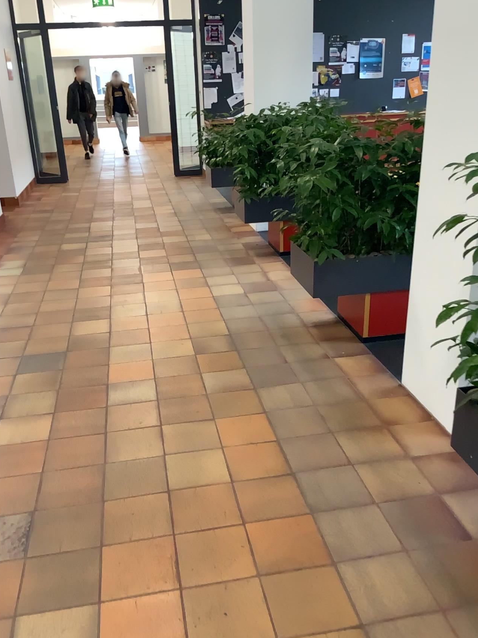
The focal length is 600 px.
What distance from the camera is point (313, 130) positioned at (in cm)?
333

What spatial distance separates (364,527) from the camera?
2.10m

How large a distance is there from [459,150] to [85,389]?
2.11 m

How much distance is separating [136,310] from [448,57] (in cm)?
258

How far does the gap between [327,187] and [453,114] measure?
0.86 meters

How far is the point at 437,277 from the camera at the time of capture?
2505 millimetres

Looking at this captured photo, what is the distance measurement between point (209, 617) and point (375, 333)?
6.89 ft

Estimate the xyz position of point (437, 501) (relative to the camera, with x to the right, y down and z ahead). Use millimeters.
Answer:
(731, 675, 2209)

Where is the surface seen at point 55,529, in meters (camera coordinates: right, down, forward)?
(-0.66, 0.76, 2.13)

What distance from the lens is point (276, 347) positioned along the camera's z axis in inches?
140

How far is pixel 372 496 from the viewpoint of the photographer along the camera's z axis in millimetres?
2252

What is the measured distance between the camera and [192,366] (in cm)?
334

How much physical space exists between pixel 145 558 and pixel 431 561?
3.09 feet

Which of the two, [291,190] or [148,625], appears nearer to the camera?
[148,625]

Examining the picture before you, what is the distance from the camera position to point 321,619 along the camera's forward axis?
1742mm

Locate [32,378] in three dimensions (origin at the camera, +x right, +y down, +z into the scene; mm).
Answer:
(-1136, 326, 3282)

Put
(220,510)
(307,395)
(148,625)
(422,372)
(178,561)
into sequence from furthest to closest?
(307,395)
(422,372)
(220,510)
(178,561)
(148,625)

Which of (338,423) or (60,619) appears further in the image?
(338,423)

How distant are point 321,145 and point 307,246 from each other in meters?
0.53

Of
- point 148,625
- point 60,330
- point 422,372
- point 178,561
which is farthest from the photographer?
point 60,330

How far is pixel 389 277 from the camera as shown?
3.37 m

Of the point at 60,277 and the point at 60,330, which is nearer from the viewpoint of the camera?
the point at 60,330

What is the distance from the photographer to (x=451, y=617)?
174cm
